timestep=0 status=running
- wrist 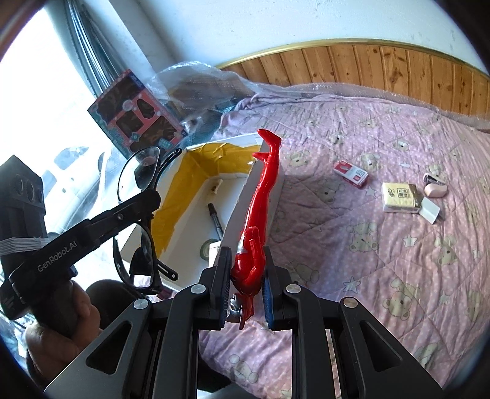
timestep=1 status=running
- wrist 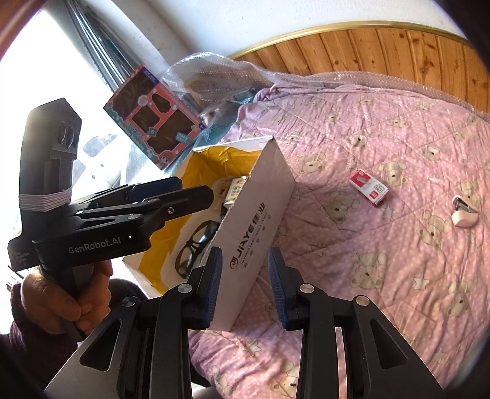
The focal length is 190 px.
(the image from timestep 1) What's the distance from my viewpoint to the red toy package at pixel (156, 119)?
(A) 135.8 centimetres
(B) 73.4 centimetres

(B)

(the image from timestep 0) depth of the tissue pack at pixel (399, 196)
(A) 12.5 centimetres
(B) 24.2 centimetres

(B)

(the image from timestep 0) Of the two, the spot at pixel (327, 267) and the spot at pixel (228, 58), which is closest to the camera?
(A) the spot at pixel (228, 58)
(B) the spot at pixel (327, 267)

(B)

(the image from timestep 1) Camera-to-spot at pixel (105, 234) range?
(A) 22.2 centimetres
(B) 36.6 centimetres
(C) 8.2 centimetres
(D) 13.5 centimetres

(C)

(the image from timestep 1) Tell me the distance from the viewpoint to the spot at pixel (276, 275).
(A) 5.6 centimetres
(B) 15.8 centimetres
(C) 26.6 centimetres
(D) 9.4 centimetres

(D)

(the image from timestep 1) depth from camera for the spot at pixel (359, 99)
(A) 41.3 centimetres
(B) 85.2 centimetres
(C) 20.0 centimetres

(A)

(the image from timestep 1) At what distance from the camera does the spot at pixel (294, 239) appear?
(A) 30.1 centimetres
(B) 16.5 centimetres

(A)

